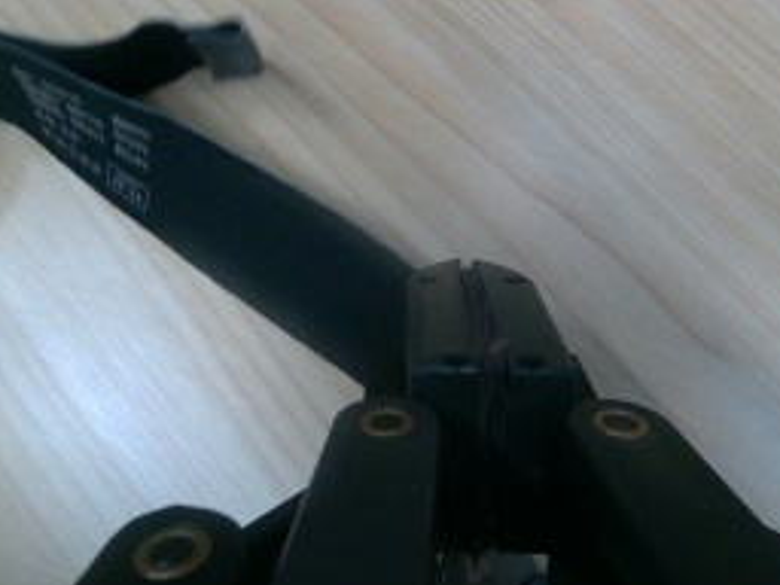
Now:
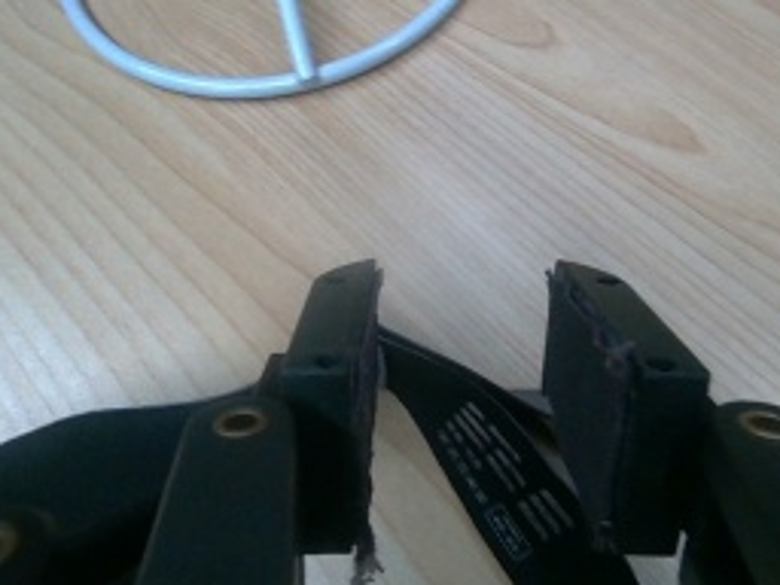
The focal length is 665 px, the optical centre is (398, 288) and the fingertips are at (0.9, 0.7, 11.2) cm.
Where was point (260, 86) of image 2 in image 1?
out of view
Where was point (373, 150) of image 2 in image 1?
[631, 59]
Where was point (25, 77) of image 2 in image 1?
out of view
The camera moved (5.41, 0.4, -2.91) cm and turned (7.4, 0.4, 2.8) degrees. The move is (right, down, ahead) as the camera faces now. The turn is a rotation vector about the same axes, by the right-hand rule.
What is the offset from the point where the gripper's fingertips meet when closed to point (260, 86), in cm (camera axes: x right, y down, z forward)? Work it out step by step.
Match in image 1: out of view, so can't triangulate
Estimated depth ~ 18.0 cm
Right of the camera = (x - centre x) * depth / focal length = (260 - 398) * 18.0 / 665 = -3.7 cm
Down from the camera = (y - centre y) * depth / focal length = (86 - 288) * 18.0 / 665 = -5.5 cm
Offset = (right, down, depth) - fingertips = (-3.7, -5.5, 18.0) - (0.9, 0.7, 11.2) = (-4.6, -6.2, 6.8) cm
Between the fingers? no
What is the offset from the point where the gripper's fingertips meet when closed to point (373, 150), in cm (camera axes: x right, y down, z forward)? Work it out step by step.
Match in image 1: (631, 59)
Lens distortion: small
Corrected for the turn = (631, 59) rotated by (-7.4, -0.4, -2.8) degrees = (609, 141)
Parallax in x = 609 - 373 = 236 px
Pixels from centre = 609 - 398 = 211 px
Depth = (focal length * move right - pixels from centre * move ahead) / parallax = (665 * 5.41 - 211 * (-2.91)) / 236 = (3597.65 - (-614.01)) / 236 = 4211.66 / 236 = 17.8 cm
Right of the camera = (x - centre x) * depth / focal length = (373 - 398) * 17.8 / 665 = -0.7 cm
Down from the camera = (y - centre y) * depth / focal length = (150 - 288) * 17.8 / 665 = -3.7 cm
Offset = (right, down, depth) - fingertips = (-0.7, -3.7, 17.8) - (0.9, 0.7, 11.2) = (-1.6, -4.4, 6.6) cm
Between the fingers? no
